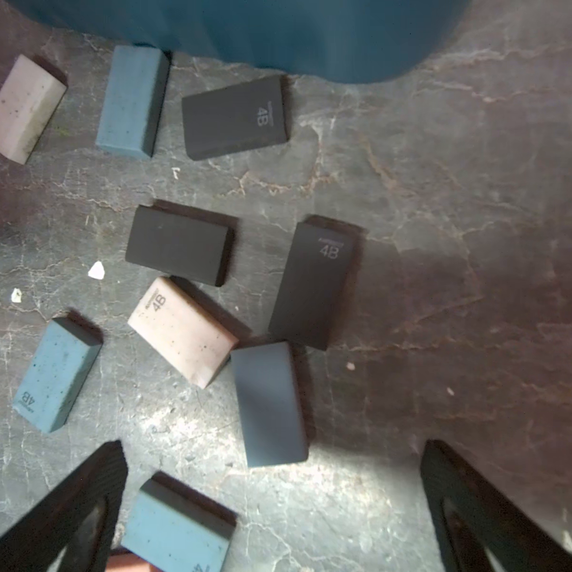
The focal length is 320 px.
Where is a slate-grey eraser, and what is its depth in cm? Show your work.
Location: (270, 403)
Endpoints: (239, 411), (299, 400)
Apparent span = √((299 − 239)² + (411 − 400)²) = 61 px
Real span ≈ 2.5 cm
Depth = focal length × real span ÷ apparent span = 320 × 2.5 ÷ 61 = 13.1 cm
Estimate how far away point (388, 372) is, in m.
0.130
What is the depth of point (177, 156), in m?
0.152
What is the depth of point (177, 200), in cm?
15.1
